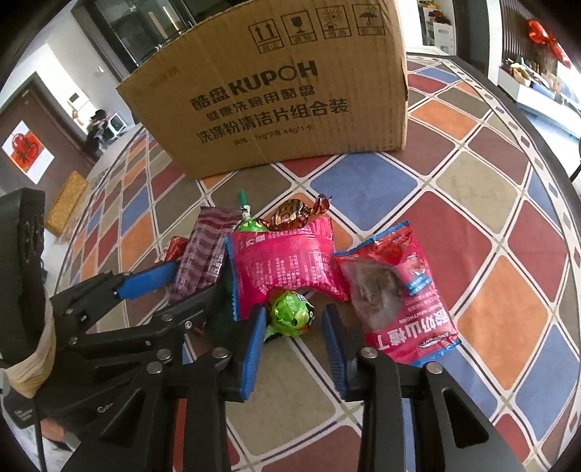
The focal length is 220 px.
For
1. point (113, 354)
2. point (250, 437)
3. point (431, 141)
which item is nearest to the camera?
point (113, 354)

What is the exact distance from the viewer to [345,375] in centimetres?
6.8

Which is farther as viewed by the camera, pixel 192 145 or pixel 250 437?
pixel 192 145

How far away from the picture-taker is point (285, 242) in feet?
0.416

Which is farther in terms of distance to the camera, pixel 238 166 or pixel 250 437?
pixel 238 166

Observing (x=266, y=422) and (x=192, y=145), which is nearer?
(x=266, y=422)

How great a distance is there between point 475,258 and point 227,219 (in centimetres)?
17.9

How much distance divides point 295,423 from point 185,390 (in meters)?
0.080

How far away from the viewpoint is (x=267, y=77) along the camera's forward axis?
0.396 ft

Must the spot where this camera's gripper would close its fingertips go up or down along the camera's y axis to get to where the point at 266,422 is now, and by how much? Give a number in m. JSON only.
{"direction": "down", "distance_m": 0.070}

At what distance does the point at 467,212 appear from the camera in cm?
12.8

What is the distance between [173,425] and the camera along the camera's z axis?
0.050m

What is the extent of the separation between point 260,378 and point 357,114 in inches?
7.72

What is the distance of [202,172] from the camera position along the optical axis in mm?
221

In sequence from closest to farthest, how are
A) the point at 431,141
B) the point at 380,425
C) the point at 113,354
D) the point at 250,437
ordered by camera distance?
the point at 380,425 < the point at 113,354 < the point at 250,437 < the point at 431,141

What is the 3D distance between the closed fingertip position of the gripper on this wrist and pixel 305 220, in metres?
0.058

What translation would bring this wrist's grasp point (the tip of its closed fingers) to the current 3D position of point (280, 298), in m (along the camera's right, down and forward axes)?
(-0.008, -0.011, -0.012)

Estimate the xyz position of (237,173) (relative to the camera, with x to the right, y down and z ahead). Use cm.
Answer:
(-5.9, -8.0, 21.9)

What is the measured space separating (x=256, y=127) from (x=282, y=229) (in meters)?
0.093

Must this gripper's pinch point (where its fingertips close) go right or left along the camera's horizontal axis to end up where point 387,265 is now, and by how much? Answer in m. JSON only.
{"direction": "right", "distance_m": 0.050}

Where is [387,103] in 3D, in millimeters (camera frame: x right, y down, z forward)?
(68, -106, 126)

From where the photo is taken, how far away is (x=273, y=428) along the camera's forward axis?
4.15 inches

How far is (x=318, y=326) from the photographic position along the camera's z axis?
0.129m

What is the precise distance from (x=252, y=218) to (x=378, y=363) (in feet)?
0.487

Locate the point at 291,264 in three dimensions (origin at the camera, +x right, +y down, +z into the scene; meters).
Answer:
(-0.001, 0.007, 0.121)

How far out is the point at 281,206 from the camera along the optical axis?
0.516 ft

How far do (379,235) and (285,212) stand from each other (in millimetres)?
65
